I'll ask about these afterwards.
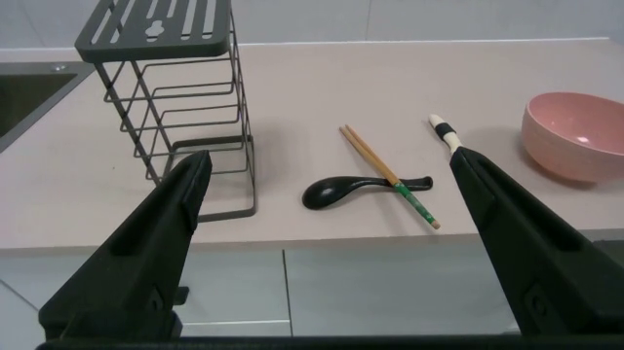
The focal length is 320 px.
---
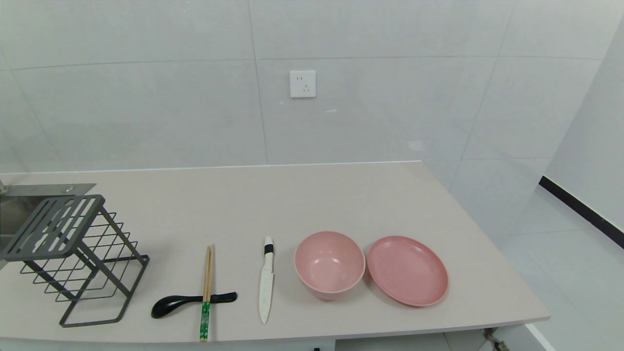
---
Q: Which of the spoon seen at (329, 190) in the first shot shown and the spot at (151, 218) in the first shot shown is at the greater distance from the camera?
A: The spoon seen at (329, 190) in the first shot shown sits farther back.
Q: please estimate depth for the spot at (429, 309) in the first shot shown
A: Depth: 50.3 centimeters.
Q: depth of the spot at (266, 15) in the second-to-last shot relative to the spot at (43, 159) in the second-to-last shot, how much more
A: My estimate is 28.1 centimeters.
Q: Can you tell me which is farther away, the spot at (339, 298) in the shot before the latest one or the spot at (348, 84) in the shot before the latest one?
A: Looks like the spot at (348, 84) in the shot before the latest one.
